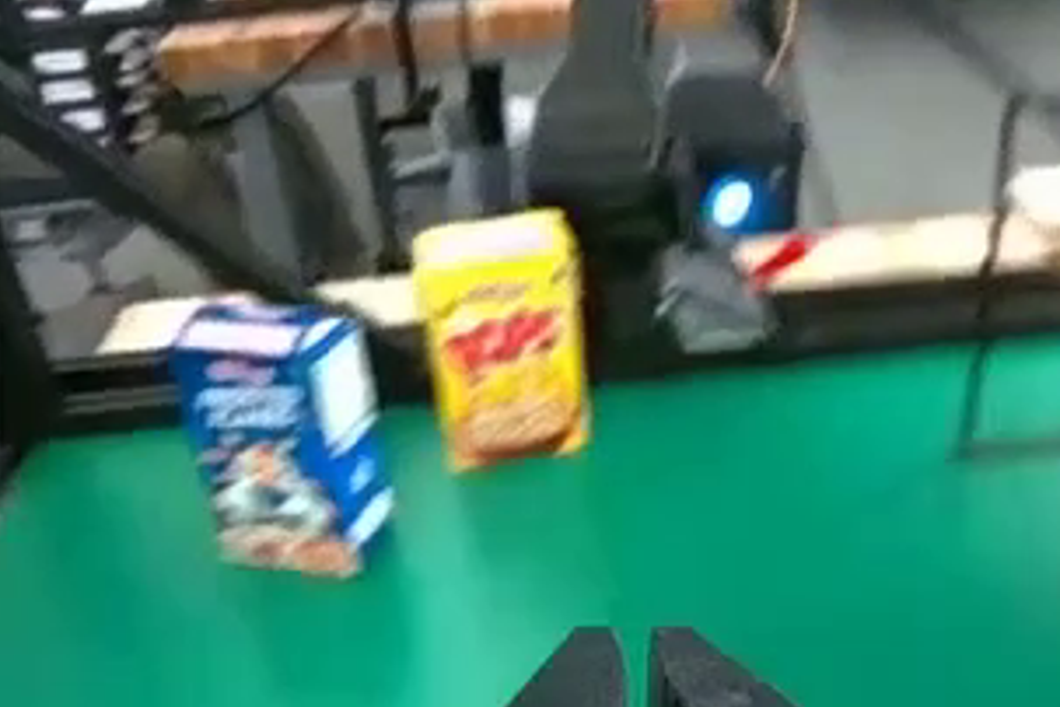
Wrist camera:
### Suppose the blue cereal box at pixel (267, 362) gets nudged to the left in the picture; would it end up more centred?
No.

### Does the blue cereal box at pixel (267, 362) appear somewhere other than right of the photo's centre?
Yes.

